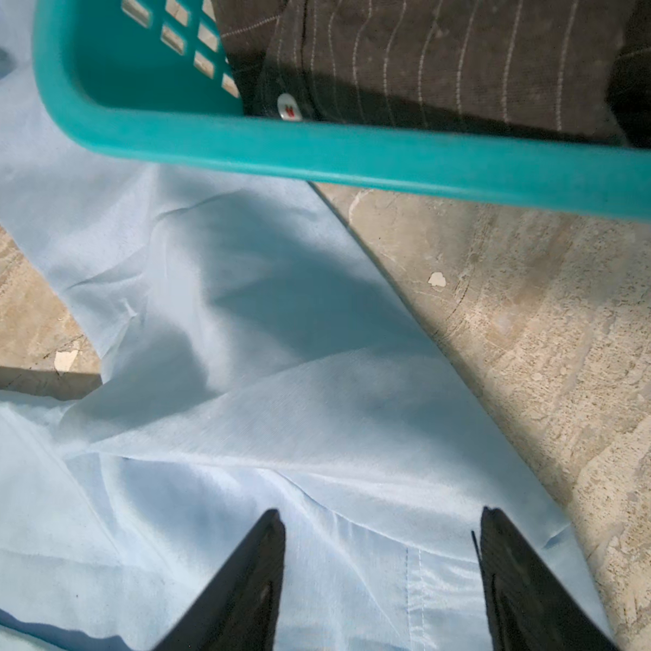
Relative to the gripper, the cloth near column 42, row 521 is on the left.
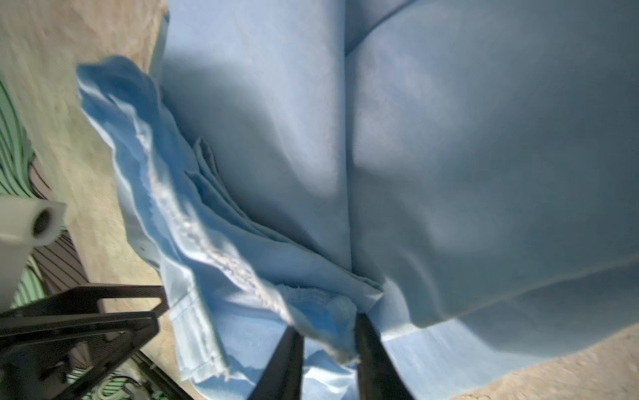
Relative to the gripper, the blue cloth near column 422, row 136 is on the right.
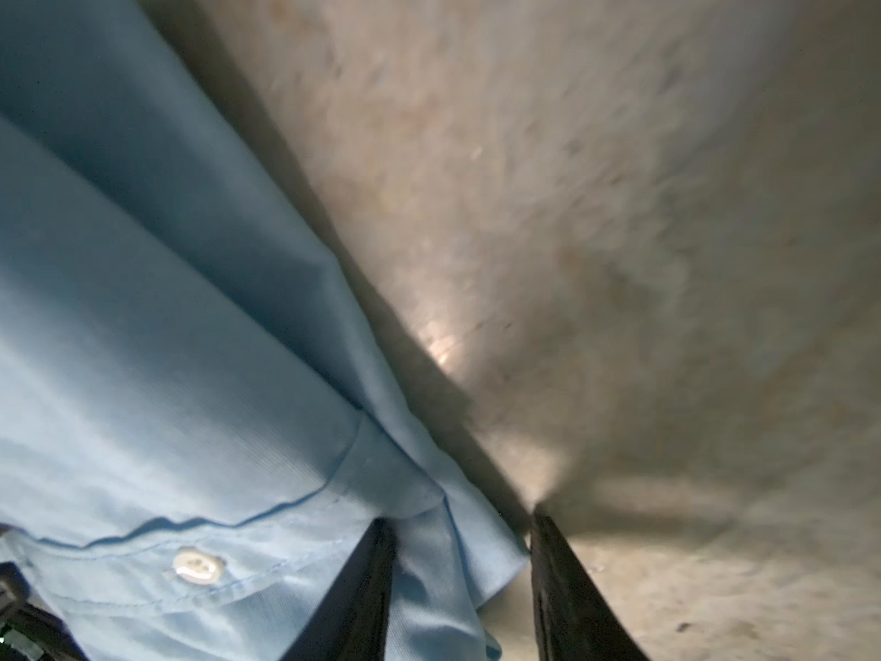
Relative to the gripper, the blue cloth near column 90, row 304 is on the left.
